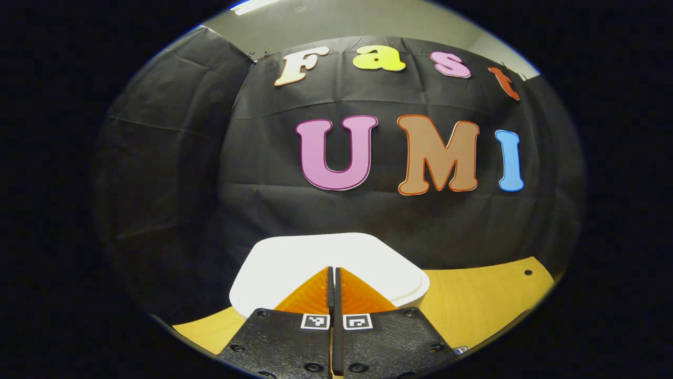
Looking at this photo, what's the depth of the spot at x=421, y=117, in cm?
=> Approximately 44.8 centimeters.
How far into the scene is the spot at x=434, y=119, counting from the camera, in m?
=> Looks like 0.465 meters.
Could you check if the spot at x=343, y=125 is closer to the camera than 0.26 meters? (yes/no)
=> no
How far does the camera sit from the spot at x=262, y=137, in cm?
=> About 65.1 centimeters from the camera.
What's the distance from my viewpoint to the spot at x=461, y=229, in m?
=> 0.495 meters or so.
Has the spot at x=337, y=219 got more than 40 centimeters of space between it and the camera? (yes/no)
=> yes
